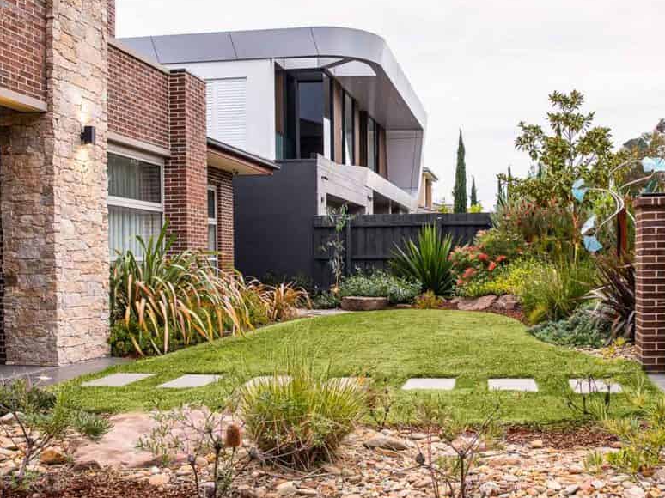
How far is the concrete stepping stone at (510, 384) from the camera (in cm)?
537.9
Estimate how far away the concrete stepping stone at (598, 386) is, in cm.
525.0
